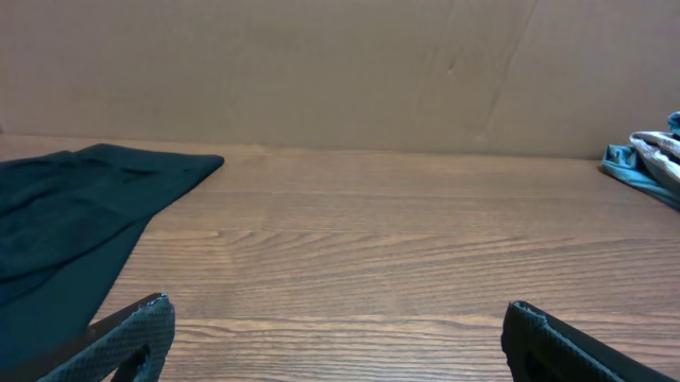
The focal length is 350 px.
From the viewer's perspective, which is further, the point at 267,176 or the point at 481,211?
the point at 267,176

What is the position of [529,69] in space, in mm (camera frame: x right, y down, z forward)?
(318, -207, 579)

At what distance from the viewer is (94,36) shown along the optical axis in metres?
0.492

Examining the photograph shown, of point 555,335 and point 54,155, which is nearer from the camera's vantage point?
point 555,335

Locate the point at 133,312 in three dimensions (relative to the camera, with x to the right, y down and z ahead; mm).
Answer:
(-48, 28, 79)

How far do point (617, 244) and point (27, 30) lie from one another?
851 millimetres

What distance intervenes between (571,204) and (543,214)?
0.232 feet

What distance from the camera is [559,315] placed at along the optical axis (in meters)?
0.326

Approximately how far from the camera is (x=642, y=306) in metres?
0.347

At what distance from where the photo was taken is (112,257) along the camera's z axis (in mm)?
335

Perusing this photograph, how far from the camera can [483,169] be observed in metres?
0.604

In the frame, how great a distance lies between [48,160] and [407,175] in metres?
0.507

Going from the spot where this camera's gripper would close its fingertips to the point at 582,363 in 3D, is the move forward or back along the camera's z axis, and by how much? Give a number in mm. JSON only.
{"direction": "back", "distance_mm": 29}

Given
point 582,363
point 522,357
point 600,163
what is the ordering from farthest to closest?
point 600,163
point 522,357
point 582,363

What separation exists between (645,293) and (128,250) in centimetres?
54.2

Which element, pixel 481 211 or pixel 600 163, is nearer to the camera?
pixel 481 211

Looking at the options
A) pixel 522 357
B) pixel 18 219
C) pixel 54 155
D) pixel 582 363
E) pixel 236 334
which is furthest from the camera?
pixel 54 155

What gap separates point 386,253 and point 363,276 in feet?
0.156

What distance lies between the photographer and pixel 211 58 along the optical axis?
0.523 metres

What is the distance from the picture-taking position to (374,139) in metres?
0.623

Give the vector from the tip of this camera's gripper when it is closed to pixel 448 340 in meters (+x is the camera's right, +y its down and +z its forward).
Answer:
(0.092, 0.092, 0.196)

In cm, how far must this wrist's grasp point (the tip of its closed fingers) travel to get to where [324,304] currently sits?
22.9

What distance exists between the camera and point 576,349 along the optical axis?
0.068m

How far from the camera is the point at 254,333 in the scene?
28.0 centimetres

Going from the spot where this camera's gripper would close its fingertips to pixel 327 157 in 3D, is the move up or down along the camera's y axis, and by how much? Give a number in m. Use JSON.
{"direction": "up", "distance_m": 0.092}

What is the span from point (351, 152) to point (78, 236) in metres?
0.406

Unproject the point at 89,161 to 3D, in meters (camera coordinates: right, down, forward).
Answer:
(-0.349, -0.042, 0.475)
